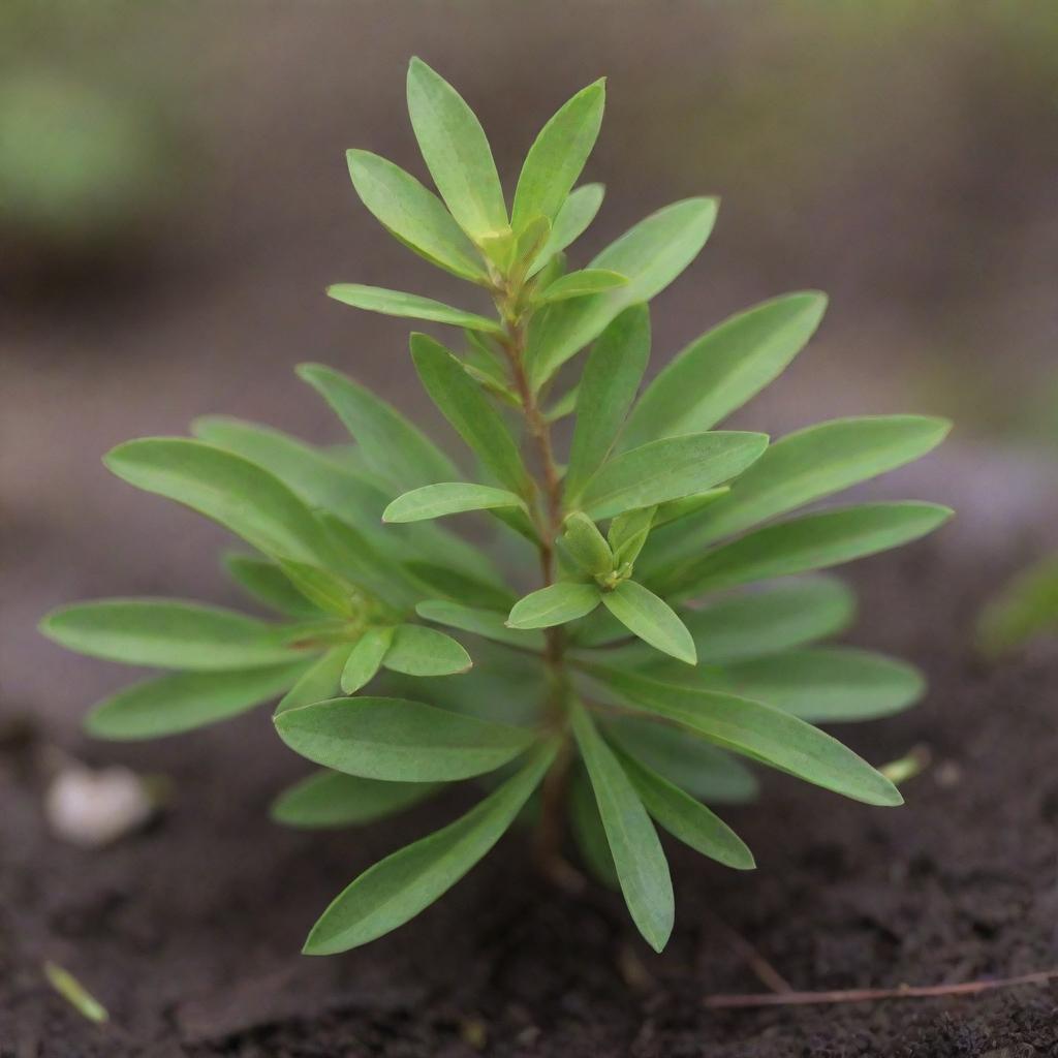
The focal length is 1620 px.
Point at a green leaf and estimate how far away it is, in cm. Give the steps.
Location: (757, 736)
Edge pixels: (592, 667), (901, 799)
Apparent span = sqrt((901 - 592)^2 + (799 - 667)^2) = 336 px
Real span: about 4.3 cm
Distance = focal length * real span / apparent span = 1620 * 4.3 / 336 = 20.7 cm
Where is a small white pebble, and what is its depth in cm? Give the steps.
Location: (96, 805)
Edge pixels: (44, 810), (152, 799)
Apparent span = sqrt((152 - 44)^2 + (810 - 799)^2) = 109 px
Real span: about 1.9 cm
Distance = focal length * real span / apparent span = 1620 * 1.9 / 109 = 28.2 cm
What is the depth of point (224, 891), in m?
0.27
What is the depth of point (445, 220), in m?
0.22
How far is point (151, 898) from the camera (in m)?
0.27
